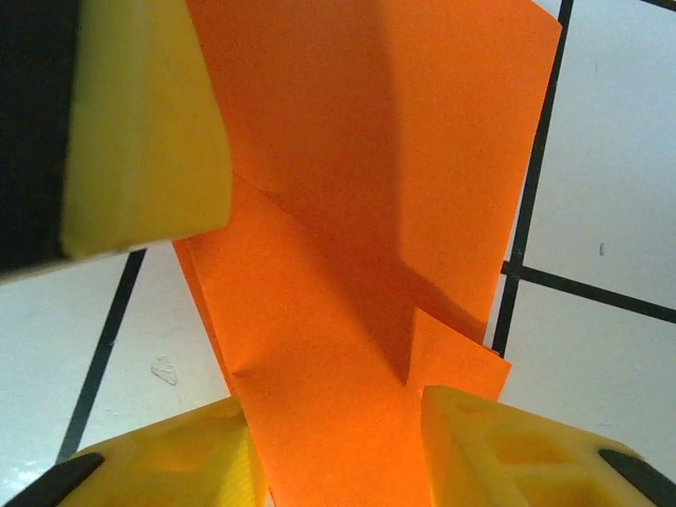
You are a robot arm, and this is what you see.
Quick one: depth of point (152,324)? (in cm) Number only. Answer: 10.6
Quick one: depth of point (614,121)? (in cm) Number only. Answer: 12.8
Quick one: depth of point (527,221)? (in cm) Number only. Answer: 12.0
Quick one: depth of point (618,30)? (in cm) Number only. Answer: 13.2
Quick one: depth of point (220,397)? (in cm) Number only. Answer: 10.5
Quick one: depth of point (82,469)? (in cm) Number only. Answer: 6.1
